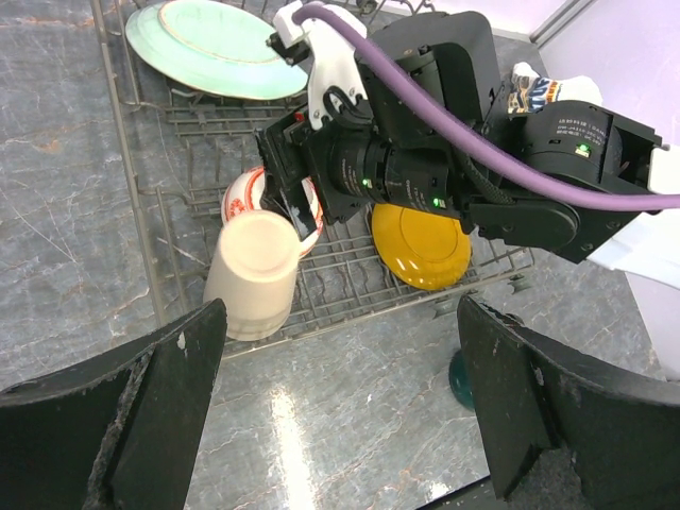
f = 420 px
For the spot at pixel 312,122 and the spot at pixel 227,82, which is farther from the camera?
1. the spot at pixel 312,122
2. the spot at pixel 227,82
2. the spot at pixel 227,82
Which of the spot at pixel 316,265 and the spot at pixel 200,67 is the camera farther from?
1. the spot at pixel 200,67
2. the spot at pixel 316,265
2. the spot at pixel 316,265
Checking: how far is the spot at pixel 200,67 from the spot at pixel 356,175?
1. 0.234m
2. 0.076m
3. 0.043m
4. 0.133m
1. 0.234m
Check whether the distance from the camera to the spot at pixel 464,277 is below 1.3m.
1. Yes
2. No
1. Yes
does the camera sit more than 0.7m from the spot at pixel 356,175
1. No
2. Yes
1. No
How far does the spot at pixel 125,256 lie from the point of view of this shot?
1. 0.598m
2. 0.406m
2. 0.406m
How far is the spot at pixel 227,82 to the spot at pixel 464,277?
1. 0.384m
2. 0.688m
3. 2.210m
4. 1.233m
1. 0.384m
